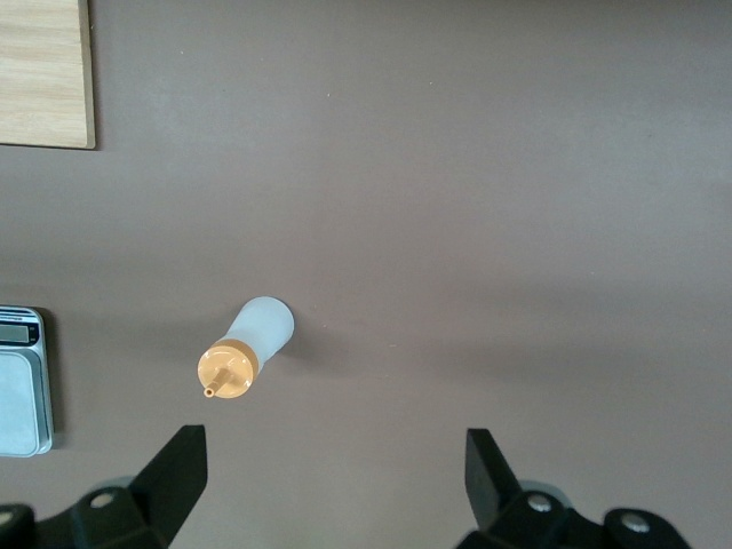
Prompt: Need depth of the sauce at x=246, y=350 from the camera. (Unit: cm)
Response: About 41.9 cm.

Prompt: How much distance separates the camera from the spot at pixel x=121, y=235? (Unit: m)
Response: About 0.550 m.

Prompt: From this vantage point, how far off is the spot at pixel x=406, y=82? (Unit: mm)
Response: About 505 mm.

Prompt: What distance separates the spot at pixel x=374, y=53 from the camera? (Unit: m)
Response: About 0.500 m.

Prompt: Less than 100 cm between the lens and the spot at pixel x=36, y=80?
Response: Yes.

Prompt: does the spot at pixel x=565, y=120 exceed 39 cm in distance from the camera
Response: Yes.

